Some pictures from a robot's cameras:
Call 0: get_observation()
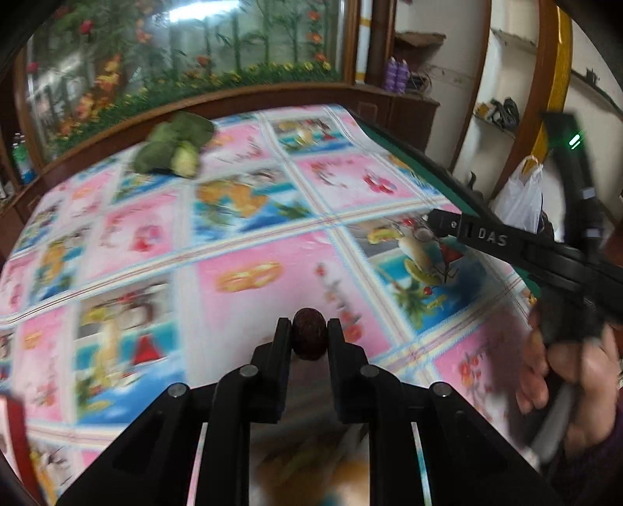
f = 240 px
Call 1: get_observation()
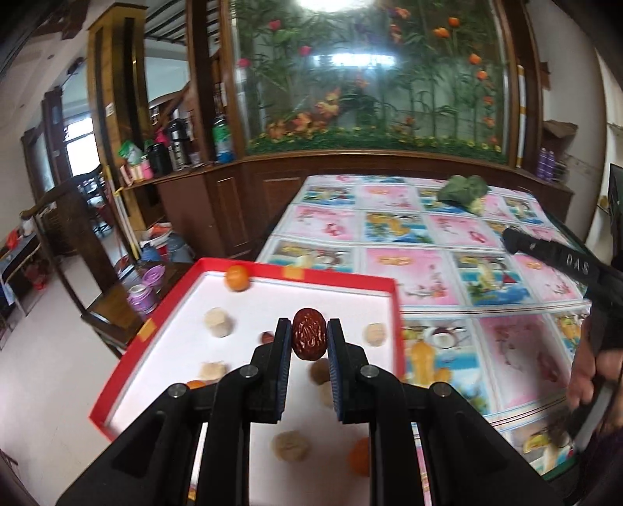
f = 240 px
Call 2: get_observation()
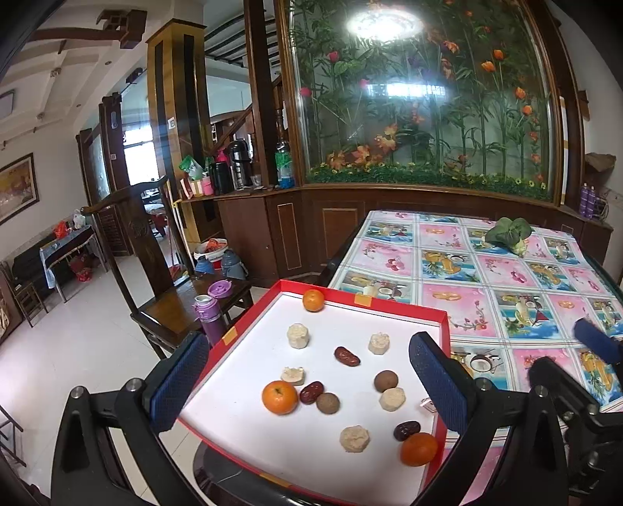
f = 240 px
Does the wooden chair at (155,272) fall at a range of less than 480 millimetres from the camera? no
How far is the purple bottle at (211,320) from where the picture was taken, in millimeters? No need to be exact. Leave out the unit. 530
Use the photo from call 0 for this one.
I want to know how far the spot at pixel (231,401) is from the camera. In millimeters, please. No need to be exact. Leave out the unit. 61
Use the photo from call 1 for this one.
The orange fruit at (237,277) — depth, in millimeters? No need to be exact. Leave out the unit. 282
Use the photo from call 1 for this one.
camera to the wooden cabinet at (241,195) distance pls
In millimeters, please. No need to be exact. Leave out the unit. 1452
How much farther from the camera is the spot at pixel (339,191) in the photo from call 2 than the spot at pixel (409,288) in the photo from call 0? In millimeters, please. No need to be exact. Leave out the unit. 1219
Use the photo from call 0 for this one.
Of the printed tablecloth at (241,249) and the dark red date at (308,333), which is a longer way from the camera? printed tablecloth
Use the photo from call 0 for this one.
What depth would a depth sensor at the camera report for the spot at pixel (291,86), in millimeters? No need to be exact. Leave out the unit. 934
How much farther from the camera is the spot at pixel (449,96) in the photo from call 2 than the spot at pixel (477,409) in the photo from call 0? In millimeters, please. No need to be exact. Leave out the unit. 843
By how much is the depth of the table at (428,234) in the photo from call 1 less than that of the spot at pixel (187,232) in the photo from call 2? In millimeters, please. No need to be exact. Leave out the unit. 1542
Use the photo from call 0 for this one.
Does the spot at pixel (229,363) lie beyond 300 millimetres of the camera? no
